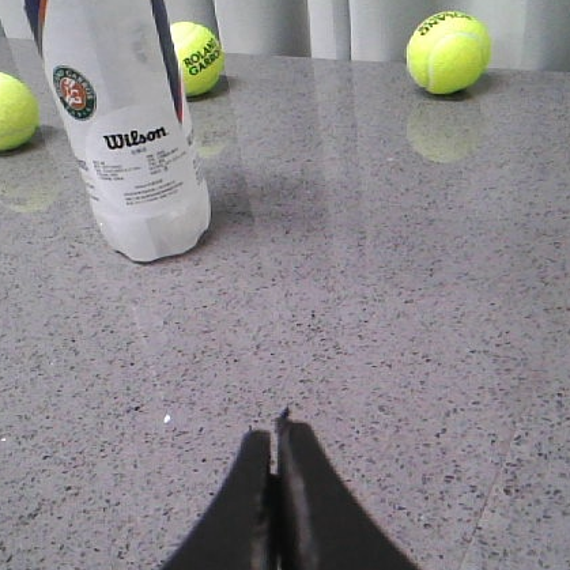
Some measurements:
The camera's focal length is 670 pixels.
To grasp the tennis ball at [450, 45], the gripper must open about 0.068 m.
